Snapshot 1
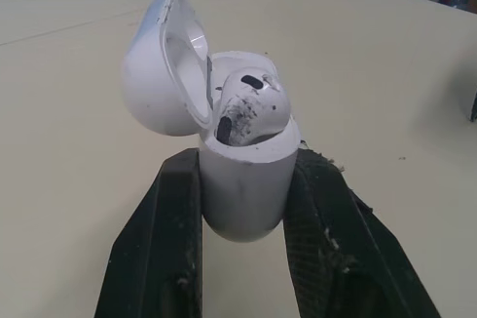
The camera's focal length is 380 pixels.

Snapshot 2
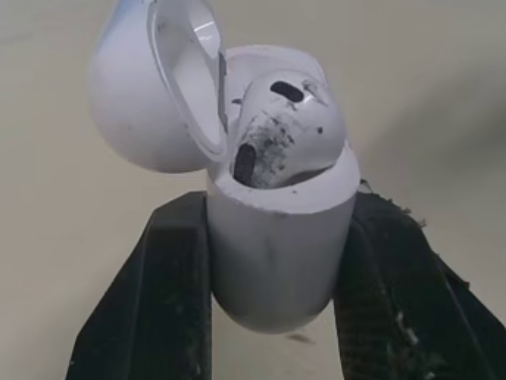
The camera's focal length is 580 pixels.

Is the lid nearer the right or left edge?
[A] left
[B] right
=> [A] left
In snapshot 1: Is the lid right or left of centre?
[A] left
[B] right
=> [A] left
